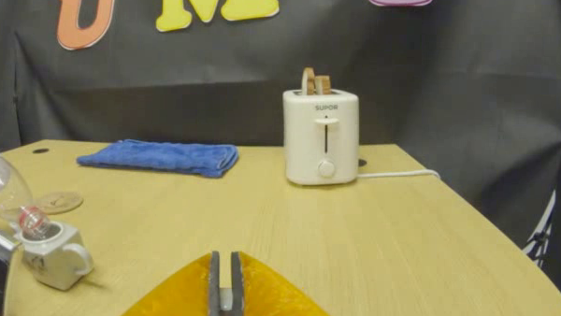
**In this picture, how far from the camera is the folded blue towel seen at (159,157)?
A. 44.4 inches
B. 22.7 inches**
B.

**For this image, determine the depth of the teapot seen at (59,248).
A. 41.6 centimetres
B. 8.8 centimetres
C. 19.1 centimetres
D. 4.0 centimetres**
C.

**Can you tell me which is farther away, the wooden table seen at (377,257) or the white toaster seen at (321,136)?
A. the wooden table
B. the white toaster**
B.

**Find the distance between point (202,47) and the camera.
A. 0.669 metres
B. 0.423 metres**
A.

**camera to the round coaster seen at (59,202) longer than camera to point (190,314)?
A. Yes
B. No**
A.

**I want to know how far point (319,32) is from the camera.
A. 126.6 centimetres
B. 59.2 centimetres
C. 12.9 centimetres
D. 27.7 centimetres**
B.

